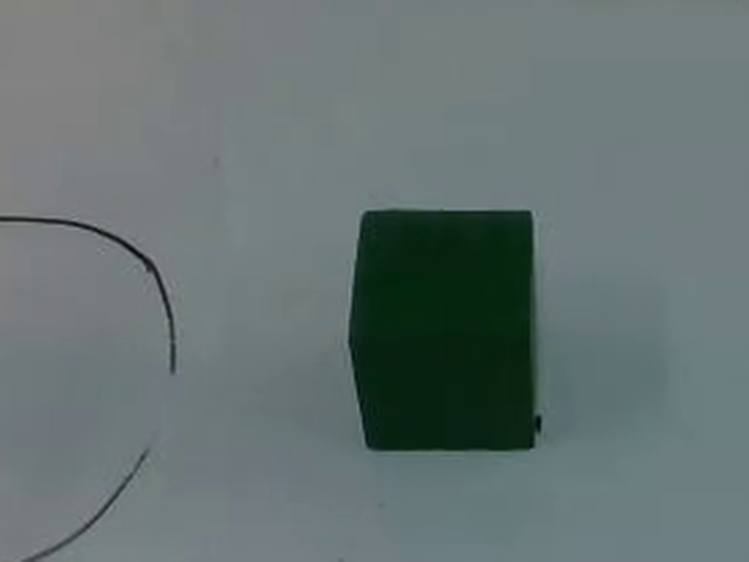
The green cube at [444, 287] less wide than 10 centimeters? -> yep
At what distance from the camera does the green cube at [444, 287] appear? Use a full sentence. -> In camera coordinates, the green cube at [444, 287] has a depth of 43.8 centimeters.
